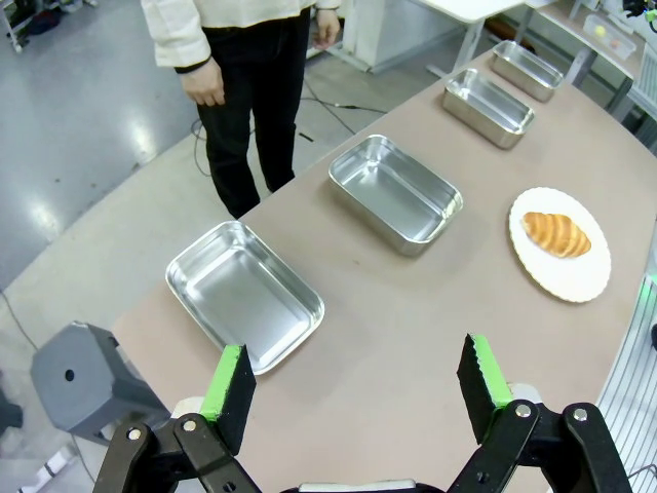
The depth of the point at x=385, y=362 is 45.8 centimetres.
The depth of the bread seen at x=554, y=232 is 52.9 centimetres.
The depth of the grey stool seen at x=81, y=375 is 79.8 centimetres.
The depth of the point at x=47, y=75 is 210.2 centimetres.
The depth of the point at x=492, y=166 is 63.6 centimetres.
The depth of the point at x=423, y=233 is 54.7 centimetres.
